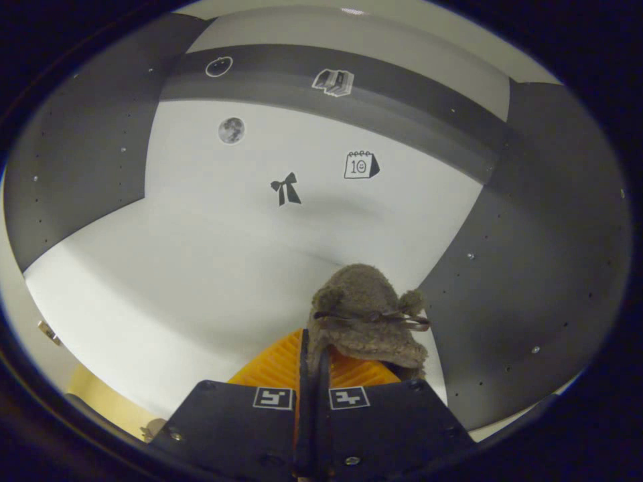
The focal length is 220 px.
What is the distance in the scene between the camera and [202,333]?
0.143 meters

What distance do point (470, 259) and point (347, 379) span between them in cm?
21.4

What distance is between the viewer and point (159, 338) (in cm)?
11.9

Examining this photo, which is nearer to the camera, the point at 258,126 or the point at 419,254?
the point at 258,126

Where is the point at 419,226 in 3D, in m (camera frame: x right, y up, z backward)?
(0.129, 0.022, -0.261)

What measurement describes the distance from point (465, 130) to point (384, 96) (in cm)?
11.0

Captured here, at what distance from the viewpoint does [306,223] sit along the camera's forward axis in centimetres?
28.3

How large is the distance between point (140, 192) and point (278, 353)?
0.367 m

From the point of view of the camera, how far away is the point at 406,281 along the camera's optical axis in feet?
0.998

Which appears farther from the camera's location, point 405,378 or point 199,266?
point 199,266

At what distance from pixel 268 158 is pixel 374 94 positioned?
0.160 meters

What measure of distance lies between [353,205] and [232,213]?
0.553 feet

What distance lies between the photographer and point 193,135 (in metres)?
0.228

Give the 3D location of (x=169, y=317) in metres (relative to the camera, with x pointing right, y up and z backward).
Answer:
(-0.132, -0.075, -0.141)

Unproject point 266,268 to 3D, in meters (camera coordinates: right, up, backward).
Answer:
(-0.067, -0.038, -0.251)

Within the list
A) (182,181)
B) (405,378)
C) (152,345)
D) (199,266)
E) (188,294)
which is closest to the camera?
(405,378)

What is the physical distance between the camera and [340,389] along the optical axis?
6.3cm

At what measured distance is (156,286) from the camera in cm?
16.2

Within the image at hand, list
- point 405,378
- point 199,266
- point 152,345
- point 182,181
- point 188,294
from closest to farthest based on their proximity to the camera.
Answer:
point 405,378
point 152,345
point 188,294
point 199,266
point 182,181

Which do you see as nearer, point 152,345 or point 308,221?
point 152,345

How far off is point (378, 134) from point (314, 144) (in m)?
0.076

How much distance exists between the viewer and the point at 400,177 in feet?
0.770

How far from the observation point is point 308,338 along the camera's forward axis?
0.120 meters
